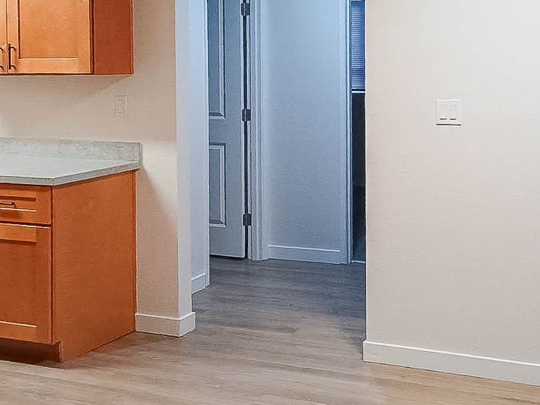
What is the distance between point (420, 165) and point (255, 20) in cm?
265

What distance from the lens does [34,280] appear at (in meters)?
4.34

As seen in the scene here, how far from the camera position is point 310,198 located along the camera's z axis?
665 centimetres

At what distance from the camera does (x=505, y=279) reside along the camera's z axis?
4128 millimetres

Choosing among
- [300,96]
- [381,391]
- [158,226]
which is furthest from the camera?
[300,96]

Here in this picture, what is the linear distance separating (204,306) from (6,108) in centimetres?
155

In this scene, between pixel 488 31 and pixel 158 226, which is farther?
pixel 158 226

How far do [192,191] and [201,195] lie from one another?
0.08m

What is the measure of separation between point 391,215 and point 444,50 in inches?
30.4

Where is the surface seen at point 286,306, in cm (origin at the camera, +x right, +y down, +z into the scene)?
(9, 59, 546)

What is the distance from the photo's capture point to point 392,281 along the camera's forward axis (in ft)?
14.3

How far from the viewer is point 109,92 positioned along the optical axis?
4.85m

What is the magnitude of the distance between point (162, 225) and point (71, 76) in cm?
92

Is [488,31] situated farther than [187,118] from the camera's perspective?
No

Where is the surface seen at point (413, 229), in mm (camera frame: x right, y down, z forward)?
(641, 119, 4293)

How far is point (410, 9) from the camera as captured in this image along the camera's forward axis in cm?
417

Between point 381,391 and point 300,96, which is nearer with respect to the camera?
point 381,391

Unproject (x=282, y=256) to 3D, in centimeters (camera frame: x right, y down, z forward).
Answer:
(9, 38, 681)

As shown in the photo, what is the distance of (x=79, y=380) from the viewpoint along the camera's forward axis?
13.7 feet

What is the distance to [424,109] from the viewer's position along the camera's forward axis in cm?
420

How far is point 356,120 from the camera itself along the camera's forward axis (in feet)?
23.9

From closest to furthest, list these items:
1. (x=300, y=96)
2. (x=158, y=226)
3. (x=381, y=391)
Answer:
1. (x=381, y=391)
2. (x=158, y=226)
3. (x=300, y=96)

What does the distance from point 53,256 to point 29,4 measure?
4.03 feet
